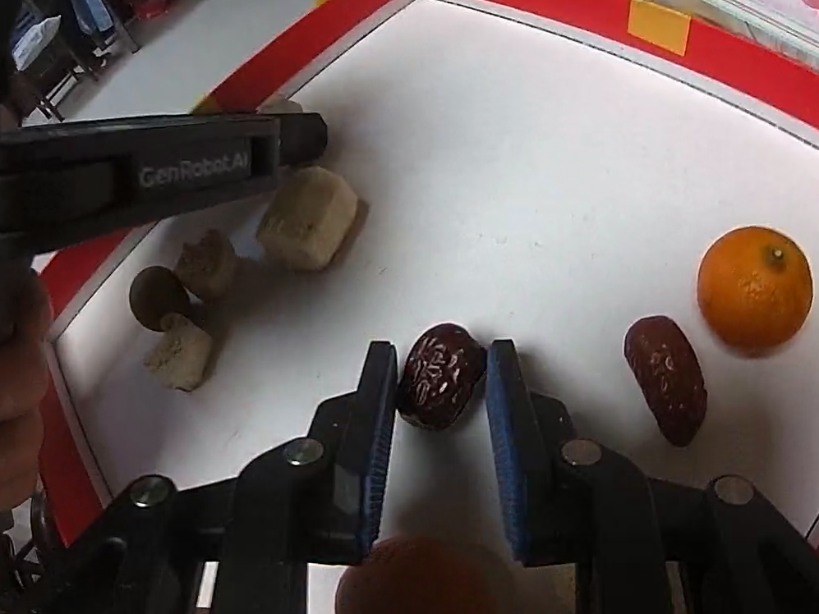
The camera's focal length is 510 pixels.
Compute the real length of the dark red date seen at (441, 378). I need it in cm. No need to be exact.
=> 3 cm
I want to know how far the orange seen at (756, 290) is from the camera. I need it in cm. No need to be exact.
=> 10 cm
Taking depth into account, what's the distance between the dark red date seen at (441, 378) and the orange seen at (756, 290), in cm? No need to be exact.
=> 8 cm
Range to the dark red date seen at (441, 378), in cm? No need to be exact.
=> 11 cm
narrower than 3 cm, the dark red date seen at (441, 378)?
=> yes
